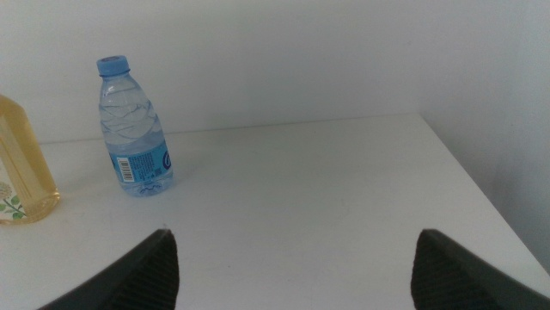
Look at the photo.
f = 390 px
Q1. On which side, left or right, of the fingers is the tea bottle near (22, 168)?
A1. left

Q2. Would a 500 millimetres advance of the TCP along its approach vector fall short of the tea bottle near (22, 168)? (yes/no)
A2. No.

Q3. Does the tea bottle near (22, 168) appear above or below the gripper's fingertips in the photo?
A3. Above.

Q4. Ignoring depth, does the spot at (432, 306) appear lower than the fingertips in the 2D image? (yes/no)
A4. Yes.

